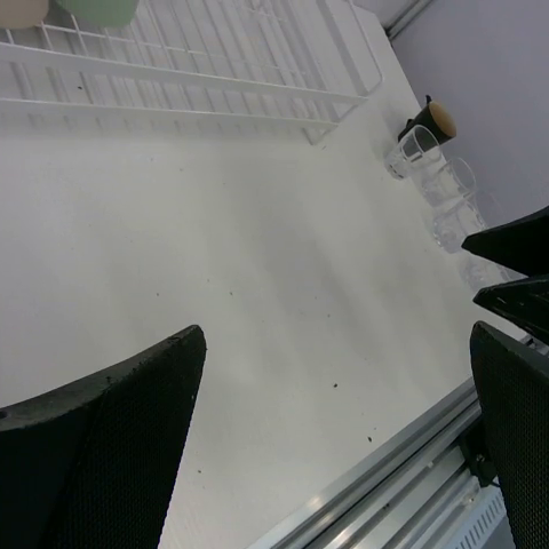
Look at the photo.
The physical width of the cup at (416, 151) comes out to 57 mm.
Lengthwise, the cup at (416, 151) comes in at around 91 mm.
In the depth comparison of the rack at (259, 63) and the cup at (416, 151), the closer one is the rack.
